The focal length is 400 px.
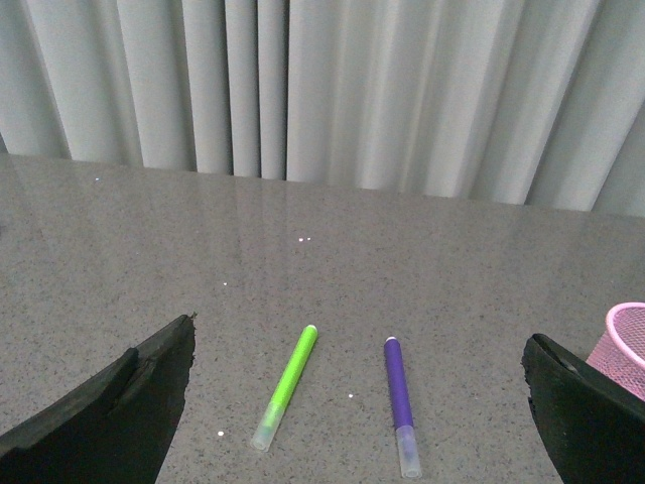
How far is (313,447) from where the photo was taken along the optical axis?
316 mm

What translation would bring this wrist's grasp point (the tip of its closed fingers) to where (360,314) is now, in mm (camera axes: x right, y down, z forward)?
(34, 53, 350)

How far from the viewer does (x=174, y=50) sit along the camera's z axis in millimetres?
656

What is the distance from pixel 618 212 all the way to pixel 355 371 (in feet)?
2.07

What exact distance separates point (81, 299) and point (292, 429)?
0.939 feet

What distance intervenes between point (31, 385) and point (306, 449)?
24.9 centimetres

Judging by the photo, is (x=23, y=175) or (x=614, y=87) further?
(x=23, y=175)

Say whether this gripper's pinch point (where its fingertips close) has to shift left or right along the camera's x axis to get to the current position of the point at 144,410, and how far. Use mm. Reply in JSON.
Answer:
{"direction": "left", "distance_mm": 43}

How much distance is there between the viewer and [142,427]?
0.08m

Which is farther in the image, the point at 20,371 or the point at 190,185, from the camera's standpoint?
the point at 190,185

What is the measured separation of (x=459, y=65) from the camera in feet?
2.02

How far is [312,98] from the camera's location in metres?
0.65

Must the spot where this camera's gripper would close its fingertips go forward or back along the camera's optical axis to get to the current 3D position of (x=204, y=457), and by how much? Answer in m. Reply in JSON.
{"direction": "forward", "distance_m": 0.203}

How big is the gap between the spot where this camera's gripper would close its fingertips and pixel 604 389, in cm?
5.2

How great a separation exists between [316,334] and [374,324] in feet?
0.22

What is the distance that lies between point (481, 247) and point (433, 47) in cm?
31.8

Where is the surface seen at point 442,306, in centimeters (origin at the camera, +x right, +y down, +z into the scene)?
(14.1, 6.8, 46.8)

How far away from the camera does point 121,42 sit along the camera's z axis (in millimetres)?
649

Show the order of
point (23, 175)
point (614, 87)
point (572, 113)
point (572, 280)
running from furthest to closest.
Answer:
1. point (23, 175)
2. point (572, 113)
3. point (614, 87)
4. point (572, 280)

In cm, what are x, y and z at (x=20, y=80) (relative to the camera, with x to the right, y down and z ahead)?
(-53.0, -29.5, 70.1)

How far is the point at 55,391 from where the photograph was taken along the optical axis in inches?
13.64

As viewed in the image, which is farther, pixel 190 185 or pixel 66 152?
pixel 66 152

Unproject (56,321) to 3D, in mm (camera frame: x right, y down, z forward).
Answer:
(-278, 77, 417)

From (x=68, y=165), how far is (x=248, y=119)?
37.1 cm

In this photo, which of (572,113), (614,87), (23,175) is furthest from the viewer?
(23,175)

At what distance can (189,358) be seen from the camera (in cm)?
9.6

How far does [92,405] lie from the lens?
67mm
